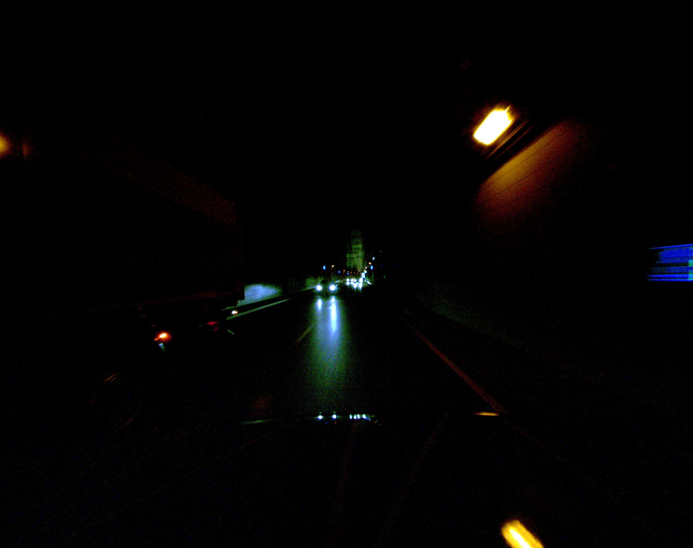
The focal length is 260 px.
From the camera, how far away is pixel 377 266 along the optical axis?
38.2 metres

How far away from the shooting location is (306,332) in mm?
8082

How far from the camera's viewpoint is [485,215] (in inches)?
222

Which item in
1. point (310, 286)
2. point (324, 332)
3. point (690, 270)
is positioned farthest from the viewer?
point (310, 286)

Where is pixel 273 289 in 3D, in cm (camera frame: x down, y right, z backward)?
(110, -526, -1894)

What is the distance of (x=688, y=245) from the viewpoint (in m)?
2.06

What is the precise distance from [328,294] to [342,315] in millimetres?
15015

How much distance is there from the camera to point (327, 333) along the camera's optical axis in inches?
314

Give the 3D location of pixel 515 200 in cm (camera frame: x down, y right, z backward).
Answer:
(-128, 296, -452)

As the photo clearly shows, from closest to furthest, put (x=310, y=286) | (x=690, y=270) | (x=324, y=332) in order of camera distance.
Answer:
(x=690, y=270), (x=324, y=332), (x=310, y=286)

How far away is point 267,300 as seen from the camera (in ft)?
58.7

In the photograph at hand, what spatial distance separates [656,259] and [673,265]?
6.1 inches

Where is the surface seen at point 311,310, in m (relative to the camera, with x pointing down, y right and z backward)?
(1.89, -1.83, -13.56)

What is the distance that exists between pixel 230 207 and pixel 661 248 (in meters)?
5.43

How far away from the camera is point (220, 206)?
422 centimetres

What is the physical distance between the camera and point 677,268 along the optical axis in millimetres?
2125

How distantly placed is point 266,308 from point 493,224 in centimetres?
1230

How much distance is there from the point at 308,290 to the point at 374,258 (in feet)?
38.1

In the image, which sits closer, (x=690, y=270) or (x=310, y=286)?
(x=690, y=270)

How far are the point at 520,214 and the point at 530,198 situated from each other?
28 cm

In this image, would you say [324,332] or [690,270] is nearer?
[690,270]

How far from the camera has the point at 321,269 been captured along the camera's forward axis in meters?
43.0
